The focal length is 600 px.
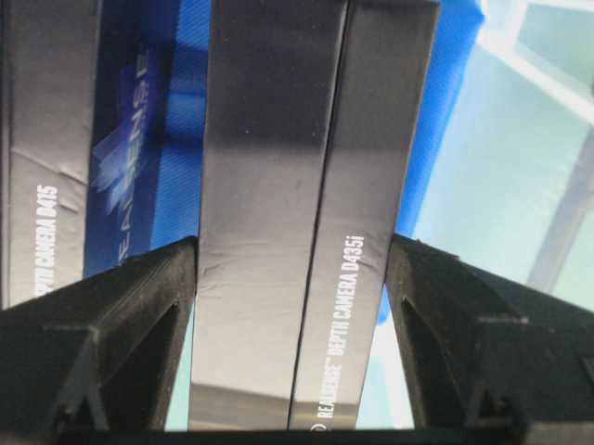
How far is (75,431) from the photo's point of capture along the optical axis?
0.086m

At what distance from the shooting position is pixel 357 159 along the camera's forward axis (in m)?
0.141

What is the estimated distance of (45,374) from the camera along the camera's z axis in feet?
0.262

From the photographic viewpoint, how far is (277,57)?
0.130 metres

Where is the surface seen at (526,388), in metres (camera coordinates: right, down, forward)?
(0.031, 0.021, 0.079)

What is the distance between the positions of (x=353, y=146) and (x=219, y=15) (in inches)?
1.64

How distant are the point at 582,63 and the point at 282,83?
2.74 inches

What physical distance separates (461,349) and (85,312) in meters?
0.062

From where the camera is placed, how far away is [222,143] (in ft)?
0.452

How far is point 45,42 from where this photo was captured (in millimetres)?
140

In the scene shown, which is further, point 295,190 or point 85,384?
point 295,190

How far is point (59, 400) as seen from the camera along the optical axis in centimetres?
7.9

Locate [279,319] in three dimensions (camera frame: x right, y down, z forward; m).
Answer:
(-0.003, 0.023, 0.155)

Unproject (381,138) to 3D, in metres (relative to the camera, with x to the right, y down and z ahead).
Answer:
(0.021, -0.021, 0.140)

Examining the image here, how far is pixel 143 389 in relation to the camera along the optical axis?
0.121 meters

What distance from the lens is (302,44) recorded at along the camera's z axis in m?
0.131

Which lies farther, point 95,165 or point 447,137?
point 447,137

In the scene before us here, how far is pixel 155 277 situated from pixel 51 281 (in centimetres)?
6.4

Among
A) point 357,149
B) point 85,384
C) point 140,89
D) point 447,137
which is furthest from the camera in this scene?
point 447,137

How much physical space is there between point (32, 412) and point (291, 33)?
0.294 feet

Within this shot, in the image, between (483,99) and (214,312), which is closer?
(214,312)

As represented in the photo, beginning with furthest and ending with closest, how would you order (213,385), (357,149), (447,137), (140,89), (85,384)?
(447,137) > (140,89) > (213,385) > (357,149) > (85,384)

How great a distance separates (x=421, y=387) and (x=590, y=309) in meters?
0.039
